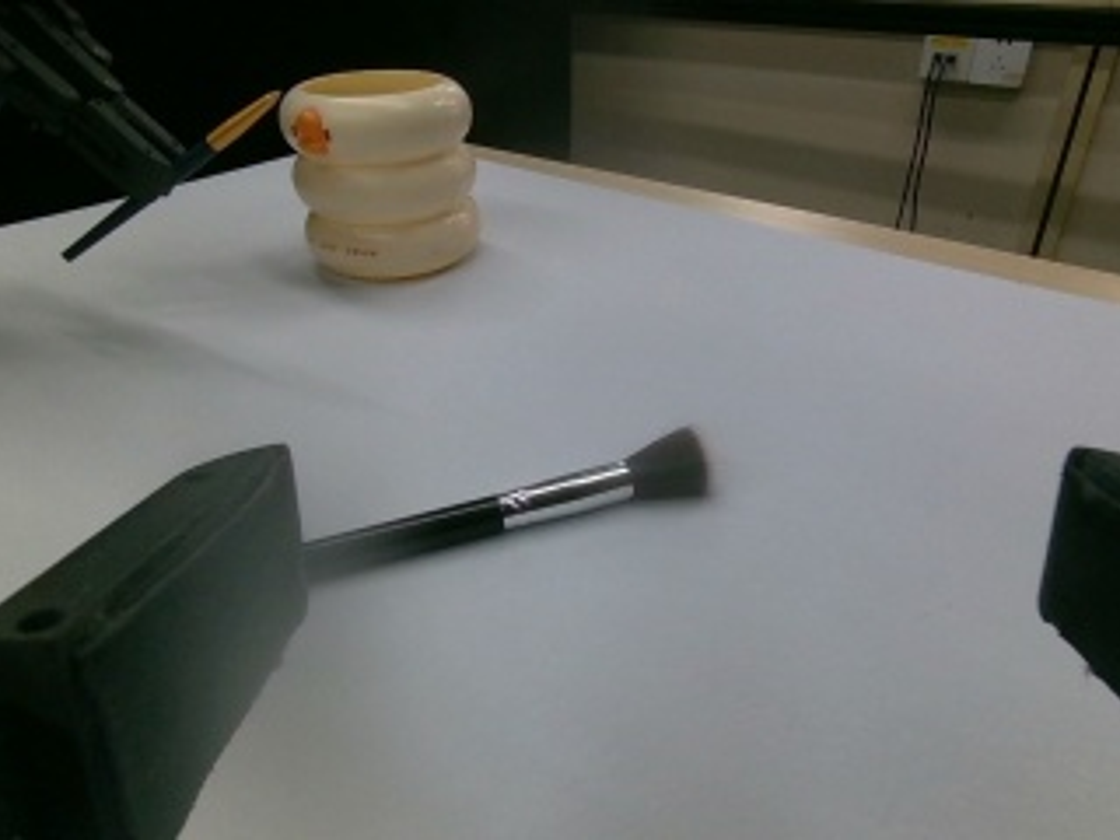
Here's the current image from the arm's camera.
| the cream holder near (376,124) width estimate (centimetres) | 9.5 |
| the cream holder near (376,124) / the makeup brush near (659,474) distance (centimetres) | 24.2 |
